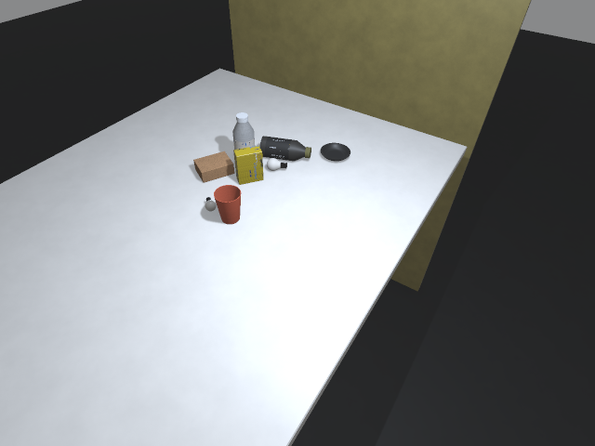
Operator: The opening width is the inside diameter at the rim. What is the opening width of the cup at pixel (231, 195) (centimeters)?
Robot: about 5.9 cm
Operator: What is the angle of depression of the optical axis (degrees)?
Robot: about 44°
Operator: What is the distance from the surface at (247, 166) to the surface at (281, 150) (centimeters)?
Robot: about 12.3 cm
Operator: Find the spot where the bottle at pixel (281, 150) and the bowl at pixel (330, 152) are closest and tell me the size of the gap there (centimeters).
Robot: about 2.8 cm
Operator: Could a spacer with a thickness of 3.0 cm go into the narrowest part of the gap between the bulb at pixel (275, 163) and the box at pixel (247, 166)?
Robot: no
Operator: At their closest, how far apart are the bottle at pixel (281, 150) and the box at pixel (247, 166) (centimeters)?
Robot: about 5.6 cm
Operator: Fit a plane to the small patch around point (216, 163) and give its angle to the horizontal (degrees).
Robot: about 1°
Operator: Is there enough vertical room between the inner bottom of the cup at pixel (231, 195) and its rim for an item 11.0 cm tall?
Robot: no
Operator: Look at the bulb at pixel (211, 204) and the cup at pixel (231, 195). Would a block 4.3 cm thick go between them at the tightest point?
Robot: no
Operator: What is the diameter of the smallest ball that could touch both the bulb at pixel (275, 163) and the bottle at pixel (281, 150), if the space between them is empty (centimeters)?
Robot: about 1.6 cm
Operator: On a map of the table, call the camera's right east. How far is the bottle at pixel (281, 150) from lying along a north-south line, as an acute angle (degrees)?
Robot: about 79°
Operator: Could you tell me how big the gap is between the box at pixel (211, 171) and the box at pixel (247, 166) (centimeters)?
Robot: about 2.0 cm
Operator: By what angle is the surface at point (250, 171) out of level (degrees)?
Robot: about 90°
